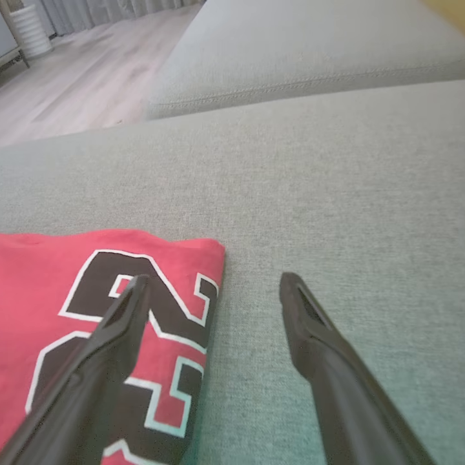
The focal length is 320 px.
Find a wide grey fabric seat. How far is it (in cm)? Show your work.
Position in the image: (263, 50)
Edge pixels: (166, 61), (451, 25)
Apparent size = sqrt((451 - 166)**2 + (61 - 25)**2) = 287 px
Physical size ~ 48.9 cm
Depth = focal length * physical size / apparent size = 320 * 48.9 / 287 = 54.5 cm
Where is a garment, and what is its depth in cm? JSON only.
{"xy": [4, 296], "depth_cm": 16.0}
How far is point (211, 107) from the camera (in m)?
0.513
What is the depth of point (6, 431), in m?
0.121
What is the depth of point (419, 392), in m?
0.132
